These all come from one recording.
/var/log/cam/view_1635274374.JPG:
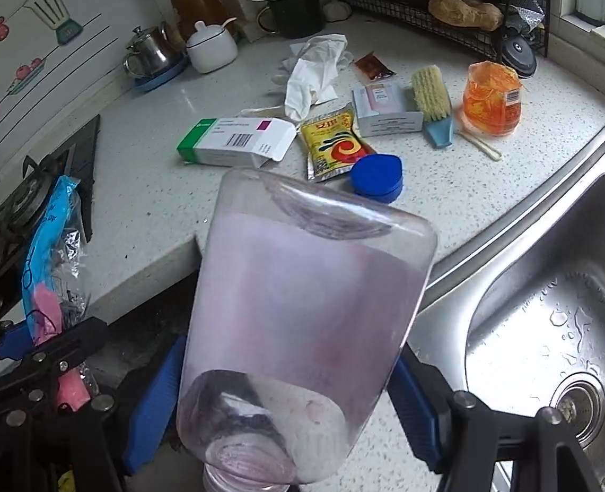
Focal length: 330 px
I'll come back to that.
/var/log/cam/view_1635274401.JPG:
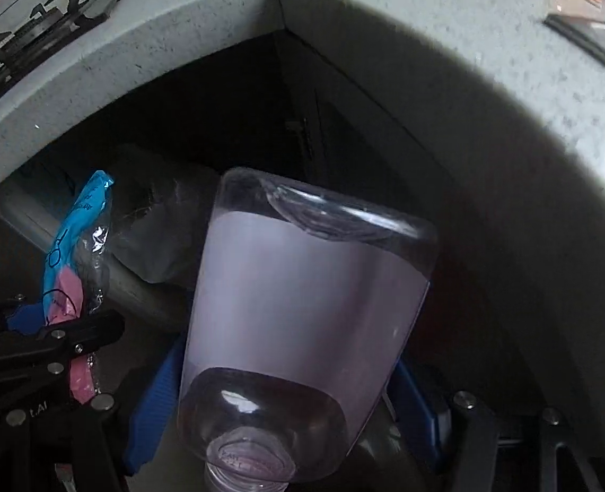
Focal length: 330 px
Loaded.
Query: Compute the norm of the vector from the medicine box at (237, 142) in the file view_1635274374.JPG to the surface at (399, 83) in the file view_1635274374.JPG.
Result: approximately 21.6cm
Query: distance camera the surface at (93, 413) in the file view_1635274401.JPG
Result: approximately 6.1cm
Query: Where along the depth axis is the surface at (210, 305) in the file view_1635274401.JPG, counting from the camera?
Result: approximately 8.9cm
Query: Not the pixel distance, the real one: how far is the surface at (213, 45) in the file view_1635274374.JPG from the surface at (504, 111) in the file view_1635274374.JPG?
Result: approximately 46.8cm
